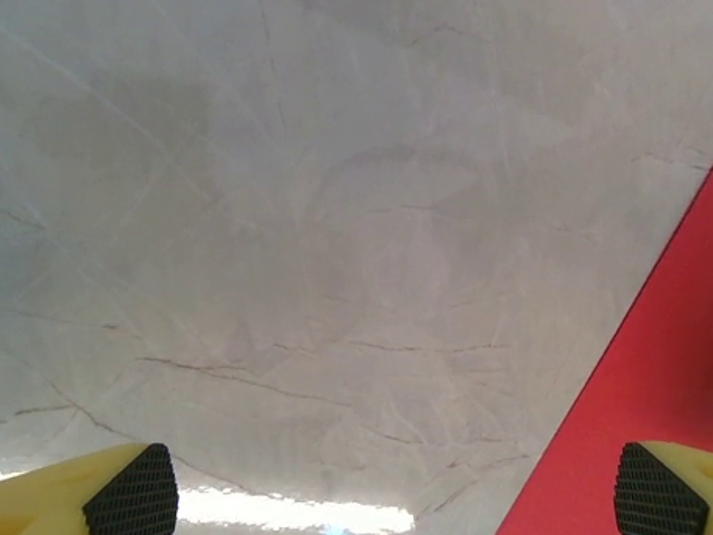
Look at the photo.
Question: Tell me the distance from the camera to the point at (x=14, y=58). Measure in cm. Use a full sentence.
Answer: The estimated depth of the point at (x=14, y=58) from the camera is 11.1 cm.

Question: Looking from the camera, how much further away is the point at (x=482, y=367) than the point at (x=124, y=164) in cm? Use a full sentence.
Answer: Behind the point at (x=124, y=164), at a greater camera distance, sits the point at (x=482, y=367), by 3.8 cm.

Question: Quick one: depth of the point at (x=81, y=357) in cm? Use a full sentence.
Answer: The point at (x=81, y=357) has a depth from the camera of 12.5 cm.

Question: Which is farther from the spot the photo was taken from, the point at (x=526, y=308) or the point at (x=81, y=219)? Use a full sentence.
Answer: From the camera's viewpoint, the farther of the point at (x=526, y=308) and the point at (x=81, y=219) is the point at (x=526, y=308).

Question: Roughly how far is the point at (x=379, y=3) from the point at (x=124, y=164) in the actual scene in cm? Use a full sentence.
Answer: The direct distance between the point at (x=379, y=3) and the point at (x=124, y=164) works out to 6.3 cm.

Question: If I'm looking through this camera, how far away is the point at (x=379, y=3) in cm? Use a full sentence.
Answer: From the lens, the point at (x=379, y=3) is about 13.0 cm away.

